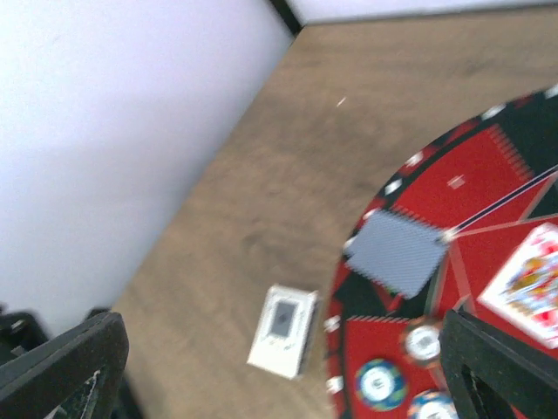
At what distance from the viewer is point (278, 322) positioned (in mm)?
390

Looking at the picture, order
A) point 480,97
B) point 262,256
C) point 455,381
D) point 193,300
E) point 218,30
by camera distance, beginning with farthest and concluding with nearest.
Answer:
point 218,30, point 193,300, point 262,256, point 480,97, point 455,381

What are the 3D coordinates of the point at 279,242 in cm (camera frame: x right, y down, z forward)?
(0.3, 4.5, 47.0)

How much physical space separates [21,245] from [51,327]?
7.19 inches

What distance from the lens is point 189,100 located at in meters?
0.663

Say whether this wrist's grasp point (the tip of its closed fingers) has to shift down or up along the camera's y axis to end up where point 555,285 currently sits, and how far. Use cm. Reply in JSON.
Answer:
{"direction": "down", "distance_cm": 2.7}

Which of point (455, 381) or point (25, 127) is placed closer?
point (455, 381)

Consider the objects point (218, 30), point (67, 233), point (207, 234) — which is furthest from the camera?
point (218, 30)

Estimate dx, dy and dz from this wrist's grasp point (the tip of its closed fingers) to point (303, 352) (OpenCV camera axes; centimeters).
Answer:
(2.7, 12.0, 27.3)

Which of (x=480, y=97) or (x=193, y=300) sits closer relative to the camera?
(x=480, y=97)

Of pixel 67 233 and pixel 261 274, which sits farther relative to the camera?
pixel 67 233

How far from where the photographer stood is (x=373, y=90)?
19.61 inches

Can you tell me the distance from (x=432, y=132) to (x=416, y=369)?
267 millimetres

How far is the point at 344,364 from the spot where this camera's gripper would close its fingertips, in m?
0.285

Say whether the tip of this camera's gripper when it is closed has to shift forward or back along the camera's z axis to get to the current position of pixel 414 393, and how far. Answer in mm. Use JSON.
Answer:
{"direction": "forward", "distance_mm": 202}

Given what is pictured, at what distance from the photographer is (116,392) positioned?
91 millimetres

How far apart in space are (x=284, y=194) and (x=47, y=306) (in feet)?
1.645

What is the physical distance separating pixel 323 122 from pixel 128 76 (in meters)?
0.345

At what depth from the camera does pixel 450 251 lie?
33.3cm

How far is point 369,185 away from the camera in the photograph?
427mm

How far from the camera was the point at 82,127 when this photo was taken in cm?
56.5

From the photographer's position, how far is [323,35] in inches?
25.09

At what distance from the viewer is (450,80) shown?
16.84 inches

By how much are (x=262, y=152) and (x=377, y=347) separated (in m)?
0.363

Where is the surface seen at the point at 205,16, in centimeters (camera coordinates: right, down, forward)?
(-13.4, -35.8, 62.6)

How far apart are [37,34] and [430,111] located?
1.839 feet

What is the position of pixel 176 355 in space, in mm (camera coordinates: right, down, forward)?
(-145, 210, 485)
